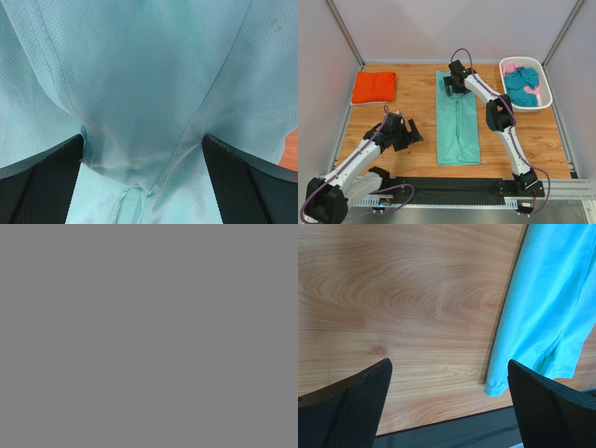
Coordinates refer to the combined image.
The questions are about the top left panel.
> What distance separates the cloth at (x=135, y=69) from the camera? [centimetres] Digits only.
12.8
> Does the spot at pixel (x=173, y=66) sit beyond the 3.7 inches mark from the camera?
yes
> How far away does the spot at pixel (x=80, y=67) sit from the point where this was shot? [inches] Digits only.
4.9
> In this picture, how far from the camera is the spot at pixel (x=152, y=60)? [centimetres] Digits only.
12.6
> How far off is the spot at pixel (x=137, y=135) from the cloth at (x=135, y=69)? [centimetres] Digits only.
4.5
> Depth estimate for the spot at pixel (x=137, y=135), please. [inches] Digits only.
5.6
